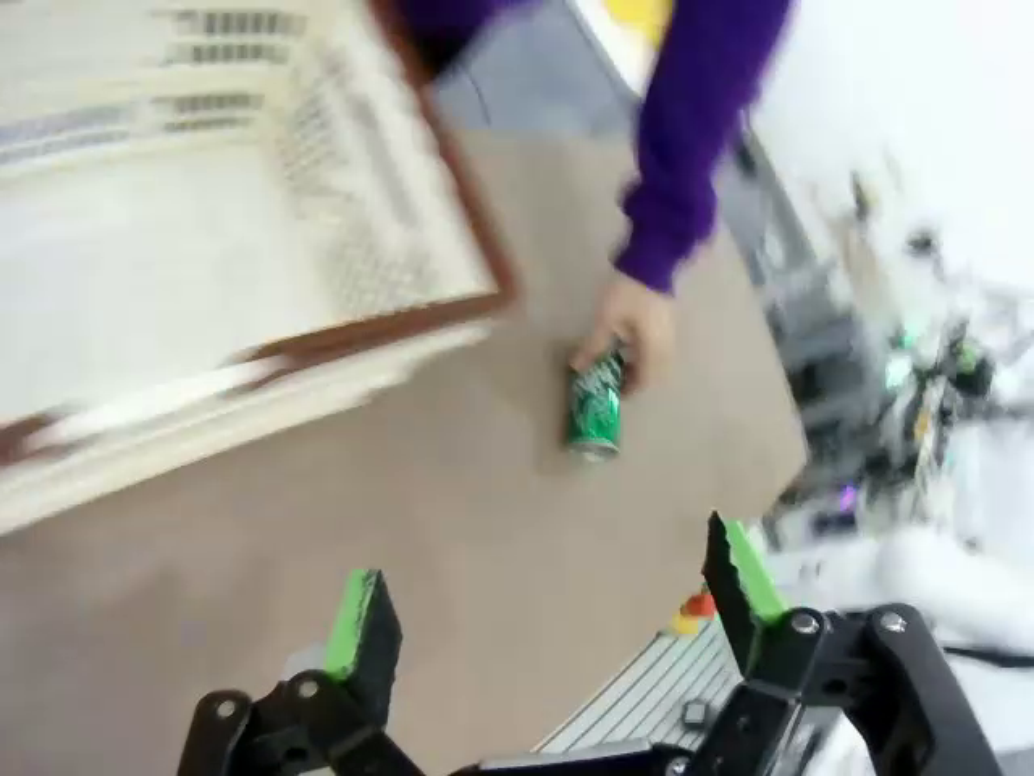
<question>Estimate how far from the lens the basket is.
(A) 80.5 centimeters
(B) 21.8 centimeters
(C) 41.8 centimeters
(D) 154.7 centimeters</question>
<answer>C</answer>
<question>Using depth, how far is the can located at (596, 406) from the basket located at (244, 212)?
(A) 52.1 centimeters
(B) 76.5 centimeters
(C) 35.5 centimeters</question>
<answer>C</answer>
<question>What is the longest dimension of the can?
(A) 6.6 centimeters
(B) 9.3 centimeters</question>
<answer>B</answer>
